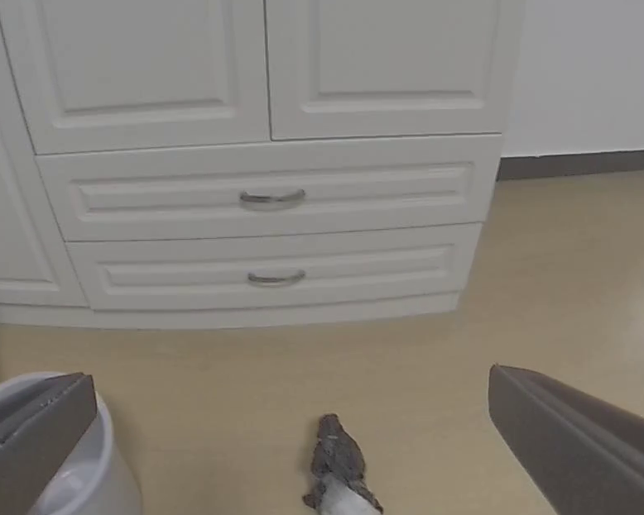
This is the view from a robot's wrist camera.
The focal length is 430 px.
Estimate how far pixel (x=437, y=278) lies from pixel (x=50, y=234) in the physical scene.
77.0 centimetres
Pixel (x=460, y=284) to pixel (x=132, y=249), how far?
67.0 centimetres
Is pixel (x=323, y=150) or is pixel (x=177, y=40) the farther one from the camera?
pixel (x=323, y=150)
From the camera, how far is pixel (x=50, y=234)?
71.2 centimetres
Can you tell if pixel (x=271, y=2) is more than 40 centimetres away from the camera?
yep
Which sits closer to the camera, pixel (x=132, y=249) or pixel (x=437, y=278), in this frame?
pixel (x=132, y=249)
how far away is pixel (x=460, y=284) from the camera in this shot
91.8 centimetres
